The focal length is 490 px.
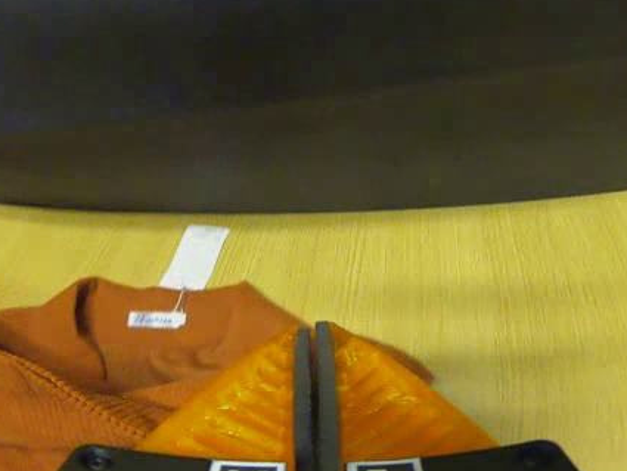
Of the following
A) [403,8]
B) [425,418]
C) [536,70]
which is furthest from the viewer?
[536,70]

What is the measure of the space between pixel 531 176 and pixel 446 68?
164 mm

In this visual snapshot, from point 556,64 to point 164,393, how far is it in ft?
1.251

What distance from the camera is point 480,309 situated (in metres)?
0.360

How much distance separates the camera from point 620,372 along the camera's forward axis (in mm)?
287

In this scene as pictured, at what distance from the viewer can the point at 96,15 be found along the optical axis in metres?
0.249

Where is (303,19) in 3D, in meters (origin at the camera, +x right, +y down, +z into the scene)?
(-0.006, -0.137, 0.243)

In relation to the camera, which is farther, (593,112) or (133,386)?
(133,386)

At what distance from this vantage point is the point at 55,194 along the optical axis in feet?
1.577

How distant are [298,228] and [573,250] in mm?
255

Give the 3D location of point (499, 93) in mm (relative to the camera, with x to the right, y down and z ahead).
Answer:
(125, -102, 286)

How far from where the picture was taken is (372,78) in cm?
28.3

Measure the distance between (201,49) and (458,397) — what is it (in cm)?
32.0

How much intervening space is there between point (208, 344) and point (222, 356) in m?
0.022

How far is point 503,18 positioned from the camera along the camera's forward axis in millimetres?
228

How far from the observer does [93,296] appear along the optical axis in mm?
428

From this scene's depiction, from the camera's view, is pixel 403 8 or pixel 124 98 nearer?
pixel 403 8

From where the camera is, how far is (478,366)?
12.84 inches

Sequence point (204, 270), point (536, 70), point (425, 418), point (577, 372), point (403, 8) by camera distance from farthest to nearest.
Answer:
point (204, 270) > point (577, 372) > point (536, 70) > point (403, 8) > point (425, 418)

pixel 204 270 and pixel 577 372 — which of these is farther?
pixel 204 270

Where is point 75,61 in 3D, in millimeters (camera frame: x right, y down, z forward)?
(-171, -131, 285)

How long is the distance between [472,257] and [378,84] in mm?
196

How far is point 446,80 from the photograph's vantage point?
279 mm
